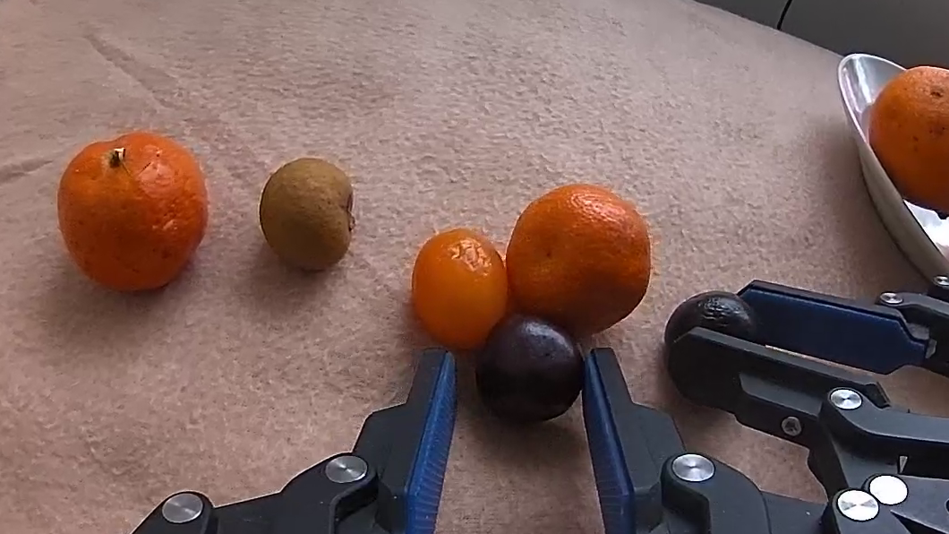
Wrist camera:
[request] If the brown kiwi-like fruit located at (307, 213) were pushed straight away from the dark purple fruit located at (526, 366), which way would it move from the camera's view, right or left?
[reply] left
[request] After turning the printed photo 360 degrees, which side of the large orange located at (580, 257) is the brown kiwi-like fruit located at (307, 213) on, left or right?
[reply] left
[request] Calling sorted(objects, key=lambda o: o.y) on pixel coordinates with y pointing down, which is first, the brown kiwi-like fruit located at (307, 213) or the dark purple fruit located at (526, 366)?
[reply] the brown kiwi-like fruit
